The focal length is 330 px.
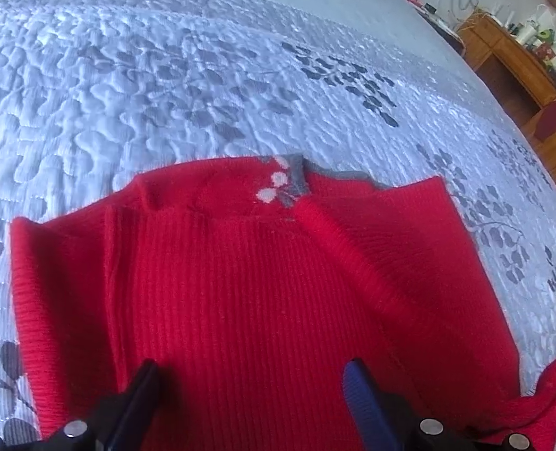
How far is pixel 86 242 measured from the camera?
0.438 ft

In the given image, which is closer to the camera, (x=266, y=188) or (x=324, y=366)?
(x=324, y=366)

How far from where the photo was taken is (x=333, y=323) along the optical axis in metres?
0.154

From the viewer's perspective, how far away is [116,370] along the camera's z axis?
108 millimetres

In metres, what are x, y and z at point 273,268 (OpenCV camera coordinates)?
(-0.002, 0.021, 0.160)

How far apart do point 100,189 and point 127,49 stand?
18.3 centimetres

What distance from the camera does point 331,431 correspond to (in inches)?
4.80

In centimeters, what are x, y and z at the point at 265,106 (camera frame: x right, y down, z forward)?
(-1.0, -11.2, 29.3)

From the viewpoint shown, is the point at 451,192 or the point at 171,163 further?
the point at 451,192

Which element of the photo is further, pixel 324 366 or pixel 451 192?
pixel 451 192

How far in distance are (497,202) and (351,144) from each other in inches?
10.27

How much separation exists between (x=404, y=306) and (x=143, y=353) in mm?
132

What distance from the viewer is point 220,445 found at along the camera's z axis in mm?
103

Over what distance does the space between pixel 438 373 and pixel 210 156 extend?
202 millimetres

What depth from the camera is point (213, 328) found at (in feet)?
0.423

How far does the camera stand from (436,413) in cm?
14.9

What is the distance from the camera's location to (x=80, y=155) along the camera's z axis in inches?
6.92
